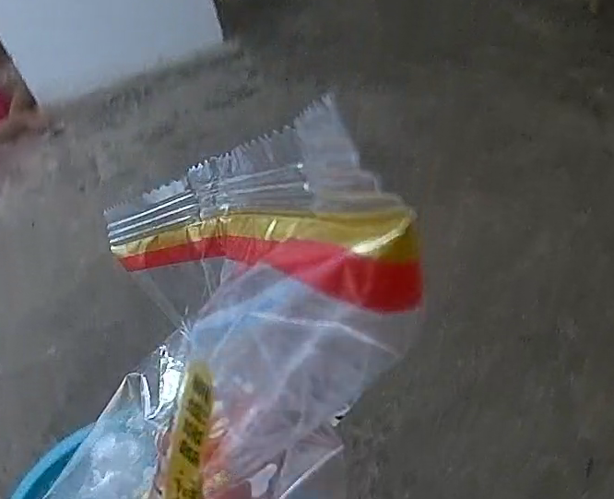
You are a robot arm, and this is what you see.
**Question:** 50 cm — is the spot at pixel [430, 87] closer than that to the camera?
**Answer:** No

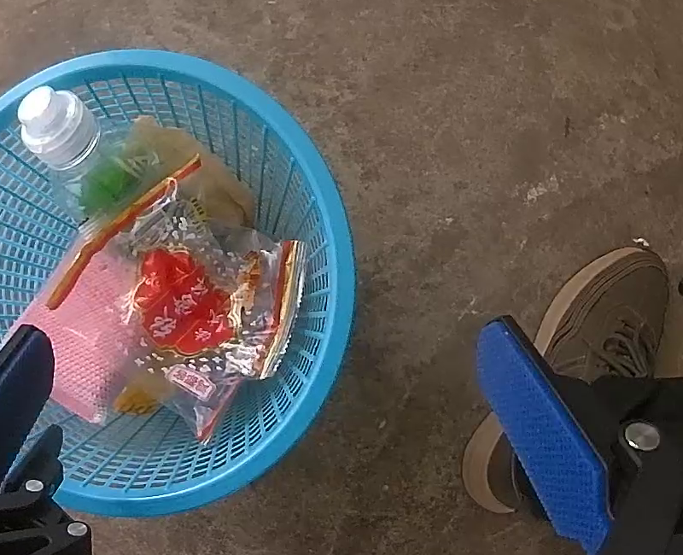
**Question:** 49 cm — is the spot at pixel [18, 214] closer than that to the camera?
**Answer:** Yes

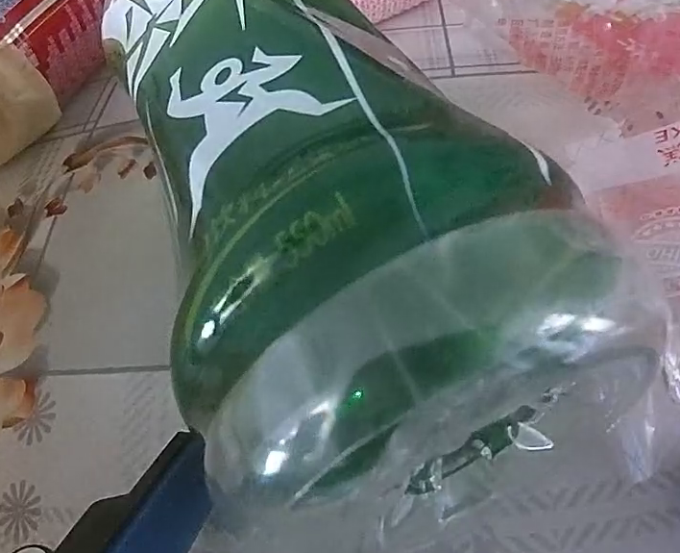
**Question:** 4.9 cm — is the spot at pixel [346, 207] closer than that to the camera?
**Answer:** No

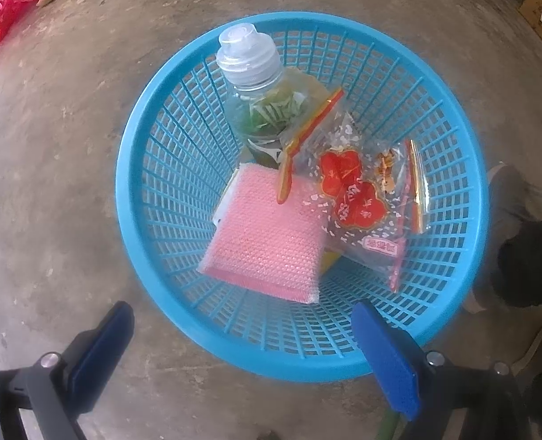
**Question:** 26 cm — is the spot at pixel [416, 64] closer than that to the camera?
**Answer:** Yes

